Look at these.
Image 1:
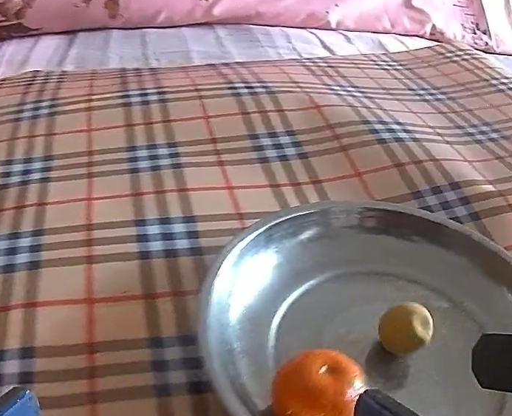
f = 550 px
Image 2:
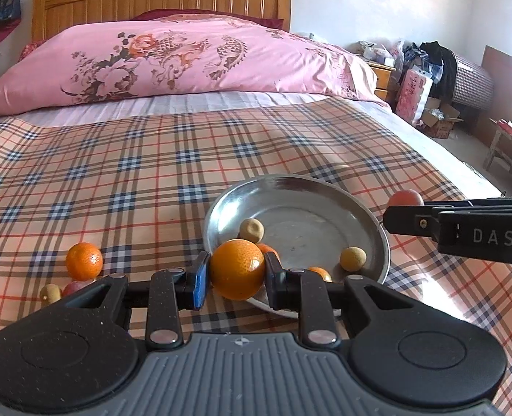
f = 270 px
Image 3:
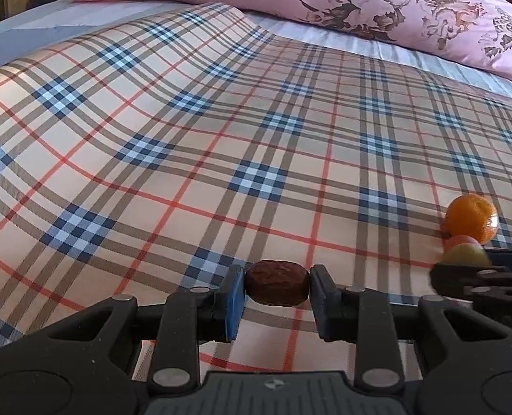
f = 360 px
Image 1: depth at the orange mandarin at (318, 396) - 22.1cm
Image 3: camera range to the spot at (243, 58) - 48.6cm
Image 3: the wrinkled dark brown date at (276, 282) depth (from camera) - 13.3cm
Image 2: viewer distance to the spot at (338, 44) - 192.2cm
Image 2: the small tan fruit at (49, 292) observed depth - 19.5cm
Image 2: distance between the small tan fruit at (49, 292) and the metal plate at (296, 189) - 32.4cm
